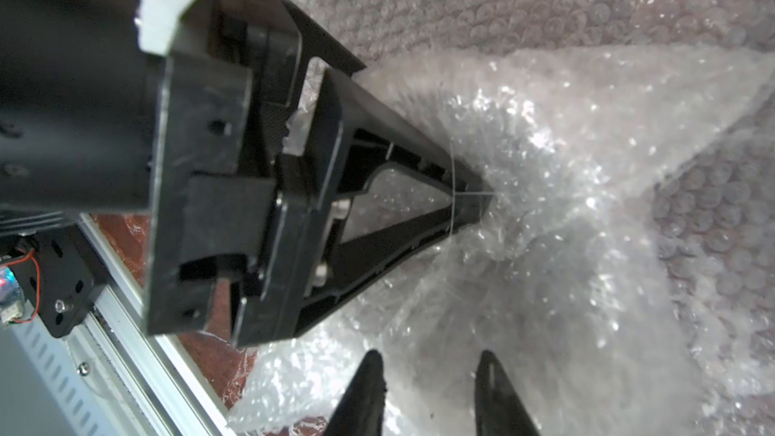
- Operator check: the bubble wrap seen at (746, 231) left or right of TCP?
= right
- How far ahead, along the approach direction, is the bubble wrap seen at (746, 231) from the gripper fingers? [inches]
= 2.6
